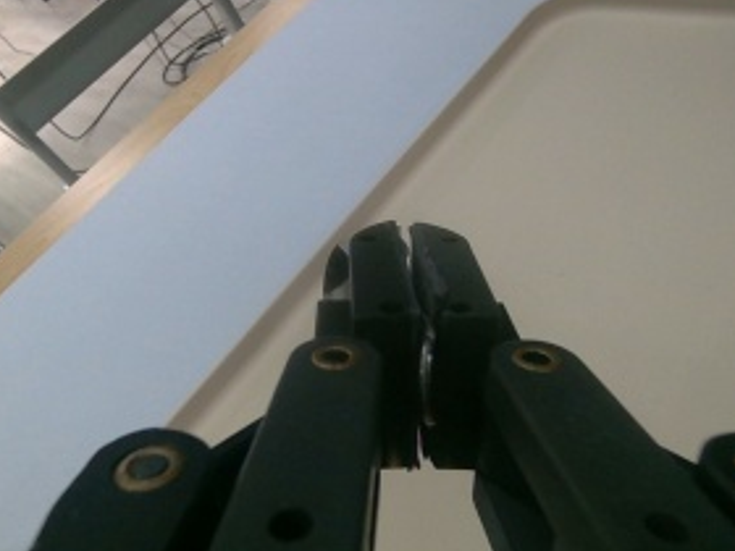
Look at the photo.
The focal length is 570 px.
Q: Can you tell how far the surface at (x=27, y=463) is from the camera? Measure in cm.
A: 29.4 centimetres.
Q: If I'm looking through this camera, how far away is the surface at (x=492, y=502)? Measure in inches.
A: I'd estimate 3.2 inches.
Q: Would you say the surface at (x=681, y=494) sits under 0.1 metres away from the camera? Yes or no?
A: Yes.
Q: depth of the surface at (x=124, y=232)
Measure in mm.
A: Close to 389 millimetres.
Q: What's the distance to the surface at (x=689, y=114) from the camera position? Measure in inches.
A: Close to 10.4 inches.
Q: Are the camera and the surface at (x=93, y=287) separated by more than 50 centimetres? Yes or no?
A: No.
